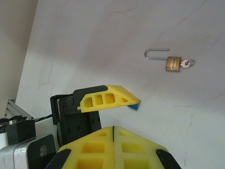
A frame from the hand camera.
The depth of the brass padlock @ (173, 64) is 11 inches.
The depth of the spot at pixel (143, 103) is 12 inches.
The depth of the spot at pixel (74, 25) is 18 inches.
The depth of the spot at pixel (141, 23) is 13 inches.
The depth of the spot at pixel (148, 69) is 12 inches.
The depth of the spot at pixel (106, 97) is 6 inches.
